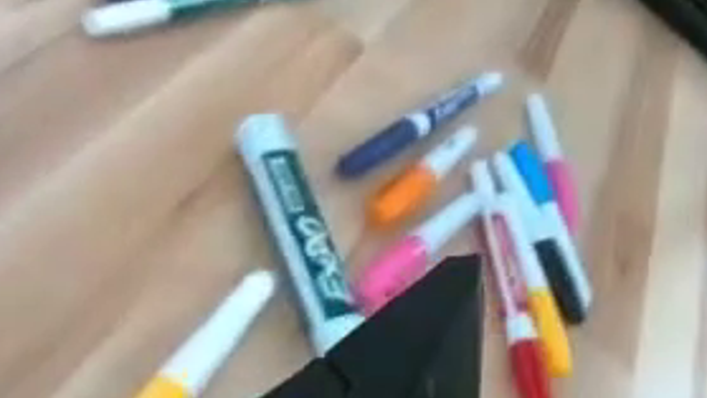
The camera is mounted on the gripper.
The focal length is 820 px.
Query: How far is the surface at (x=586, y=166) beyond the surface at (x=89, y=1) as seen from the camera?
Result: about 111 millimeters
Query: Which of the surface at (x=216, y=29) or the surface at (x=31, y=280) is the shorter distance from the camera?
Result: the surface at (x=31, y=280)
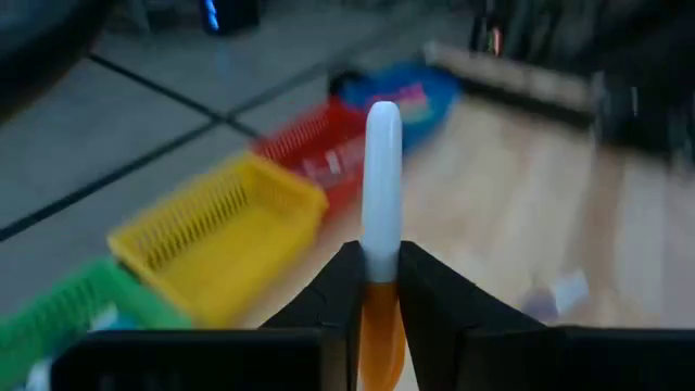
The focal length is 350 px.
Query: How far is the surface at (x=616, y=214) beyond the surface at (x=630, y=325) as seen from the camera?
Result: about 103 millimeters
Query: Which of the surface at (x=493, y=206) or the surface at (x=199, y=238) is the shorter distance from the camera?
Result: the surface at (x=199, y=238)
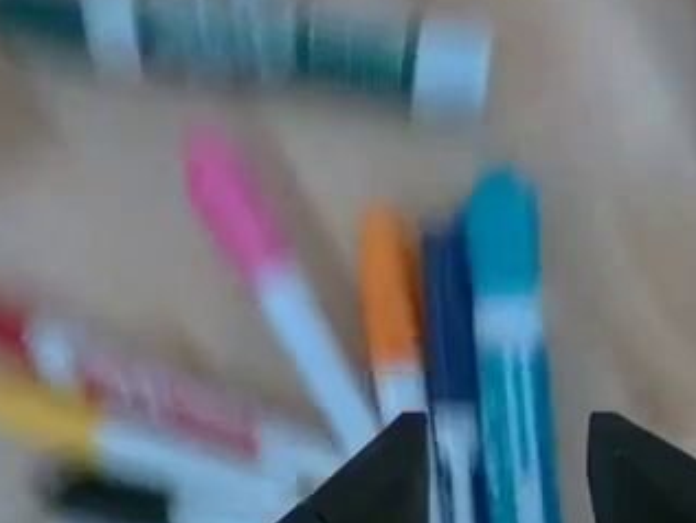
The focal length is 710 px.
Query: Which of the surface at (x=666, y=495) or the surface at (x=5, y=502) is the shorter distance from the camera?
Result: the surface at (x=666, y=495)
